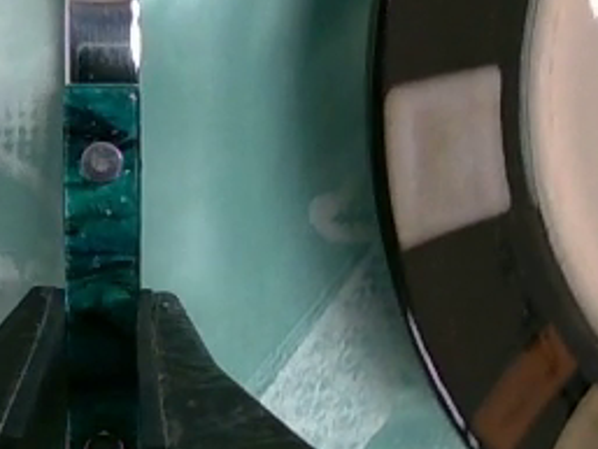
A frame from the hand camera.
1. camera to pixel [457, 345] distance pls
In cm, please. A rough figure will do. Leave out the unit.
16
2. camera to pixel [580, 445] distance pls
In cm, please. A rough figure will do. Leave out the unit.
18
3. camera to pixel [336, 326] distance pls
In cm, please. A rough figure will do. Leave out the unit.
17
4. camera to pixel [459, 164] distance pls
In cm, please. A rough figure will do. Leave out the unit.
16
